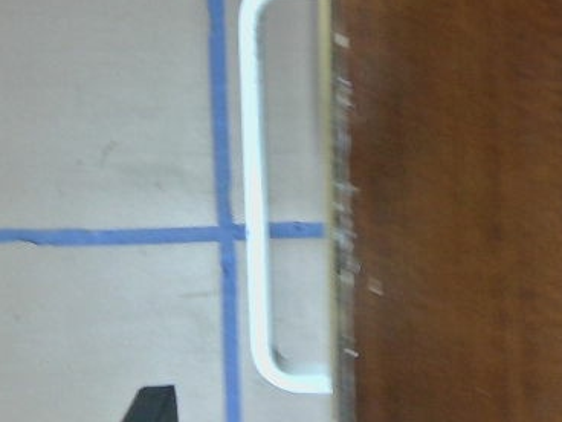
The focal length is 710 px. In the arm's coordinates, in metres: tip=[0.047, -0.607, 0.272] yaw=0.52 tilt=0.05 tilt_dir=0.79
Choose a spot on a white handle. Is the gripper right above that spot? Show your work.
White handle: at (297, 378)
Going straight down, the gripper lands at: (363, 299)
Offset right in the image ≈ -0.028 m
Offset up in the image ≈ -0.123 m
Image right, in the arm's axes = (cos(yaw), sin(yaw)) = (cos(0.52), sin(0.52)) = (0.868, 0.497)
Image up, in the arm's axes = (-sin(yaw), cos(yaw)) = (-0.497, 0.868)
Move = offset right × image right + offset up × image up = -0.028 × (0.868, 0.497) + (-0.123) × (-0.497, 0.868) = (0.037, -0.121) m
New position = tip + move = (0.047, -0.607) + (0.037, -0.121) = (0.084, -0.728) m
Length of the move = √(0.037² + (-0.121)²) = 0.127 m
Lined up (within 0.02 m)? 0.127 ≥ 0.02, so no
